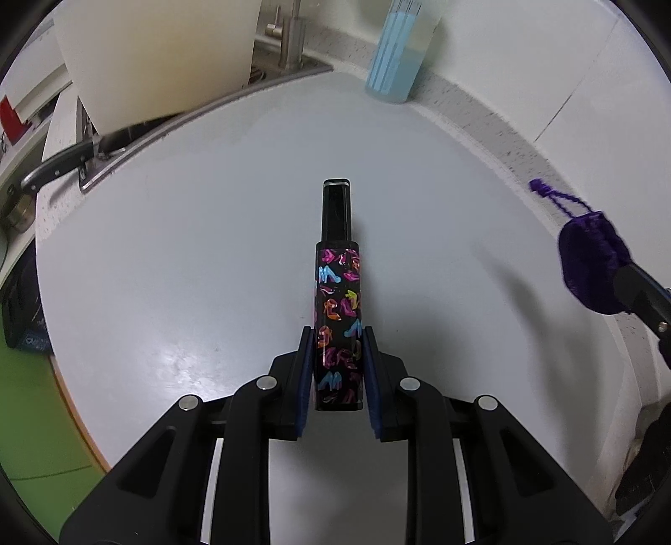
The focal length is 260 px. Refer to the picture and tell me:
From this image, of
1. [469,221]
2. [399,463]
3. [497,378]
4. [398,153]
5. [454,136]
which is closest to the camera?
[399,463]

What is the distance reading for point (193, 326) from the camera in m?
0.152

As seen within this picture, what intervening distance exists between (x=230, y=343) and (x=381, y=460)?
0.127m

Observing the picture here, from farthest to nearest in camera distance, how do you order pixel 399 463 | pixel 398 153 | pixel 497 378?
pixel 398 153, pixel 497 378, pixel 399 463

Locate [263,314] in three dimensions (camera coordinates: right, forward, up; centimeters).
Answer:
(-4.7, 16.4, -2.8)

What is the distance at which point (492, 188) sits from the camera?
26.3cm

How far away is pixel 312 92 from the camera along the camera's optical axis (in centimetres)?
28.1

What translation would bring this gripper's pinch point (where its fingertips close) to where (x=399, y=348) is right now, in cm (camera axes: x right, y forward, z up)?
(4.5, 3.9, -1.9)

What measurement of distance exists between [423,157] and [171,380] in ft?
1.030

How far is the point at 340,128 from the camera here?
254mm

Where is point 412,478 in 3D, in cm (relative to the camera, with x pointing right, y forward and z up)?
(1.9, 4.5, -5.0)

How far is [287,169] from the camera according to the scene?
0.711ft

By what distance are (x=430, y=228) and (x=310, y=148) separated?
0.449ft

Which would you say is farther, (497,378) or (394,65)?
(394,65)

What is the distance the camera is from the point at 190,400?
0.066 m

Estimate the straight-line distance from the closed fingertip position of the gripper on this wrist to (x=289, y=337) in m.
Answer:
0.042

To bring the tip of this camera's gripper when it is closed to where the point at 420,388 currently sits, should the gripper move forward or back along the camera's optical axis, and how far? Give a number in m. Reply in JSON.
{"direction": "back", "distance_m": 0.056}

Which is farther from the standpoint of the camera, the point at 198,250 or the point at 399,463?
the point at 198,250

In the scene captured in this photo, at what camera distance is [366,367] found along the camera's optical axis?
0.323ft

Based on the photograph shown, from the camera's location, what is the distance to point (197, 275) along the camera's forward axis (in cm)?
16.6

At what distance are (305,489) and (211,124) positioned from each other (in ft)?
1.132

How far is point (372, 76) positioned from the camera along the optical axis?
0.276 m

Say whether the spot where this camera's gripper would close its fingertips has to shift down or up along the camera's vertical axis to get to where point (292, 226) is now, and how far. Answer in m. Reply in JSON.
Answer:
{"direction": "up", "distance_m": 0.070}

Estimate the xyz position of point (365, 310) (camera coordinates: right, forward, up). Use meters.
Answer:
(0.021, 0.177, -0.027)

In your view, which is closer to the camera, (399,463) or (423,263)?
(399,463)

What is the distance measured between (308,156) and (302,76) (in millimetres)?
194

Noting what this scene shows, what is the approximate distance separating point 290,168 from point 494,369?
0.249 m
